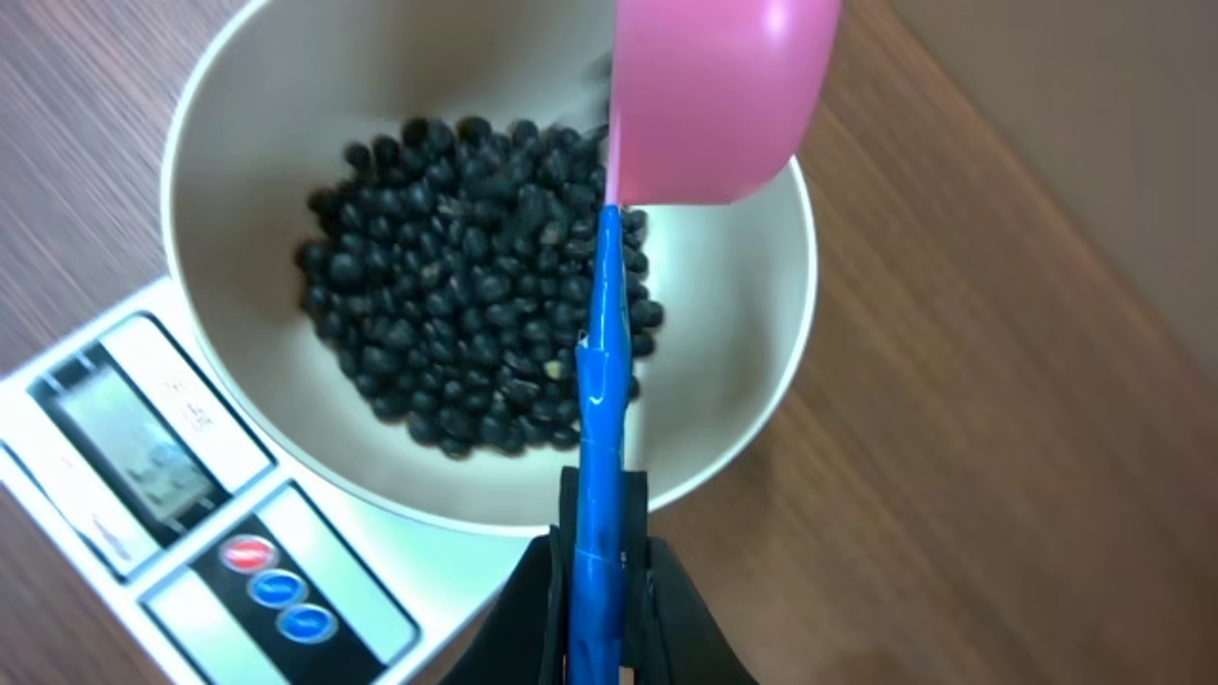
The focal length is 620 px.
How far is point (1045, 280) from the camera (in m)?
0.354
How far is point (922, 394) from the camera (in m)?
0.308
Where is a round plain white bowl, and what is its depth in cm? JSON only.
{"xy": [318, 69], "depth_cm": 17.5}
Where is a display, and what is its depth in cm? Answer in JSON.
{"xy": [162, 476], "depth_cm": 19.2}
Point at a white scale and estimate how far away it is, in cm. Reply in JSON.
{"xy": [273, 583], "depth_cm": 19.3}
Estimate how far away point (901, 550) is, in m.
0.283
